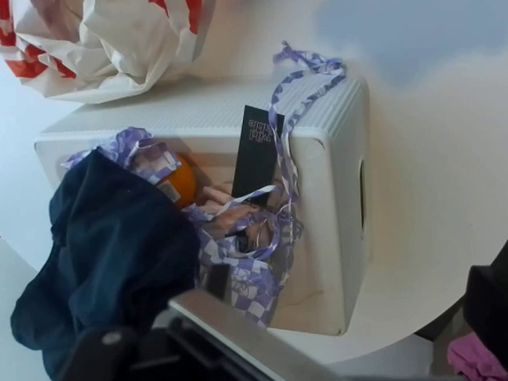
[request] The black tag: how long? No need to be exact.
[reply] 8 cm.
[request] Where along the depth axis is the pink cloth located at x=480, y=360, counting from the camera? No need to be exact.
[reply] 124 cm.
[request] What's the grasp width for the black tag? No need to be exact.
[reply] 4 cm.
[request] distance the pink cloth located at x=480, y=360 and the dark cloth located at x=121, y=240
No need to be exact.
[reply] 120 cm.
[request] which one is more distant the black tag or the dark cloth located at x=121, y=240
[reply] The black tag.
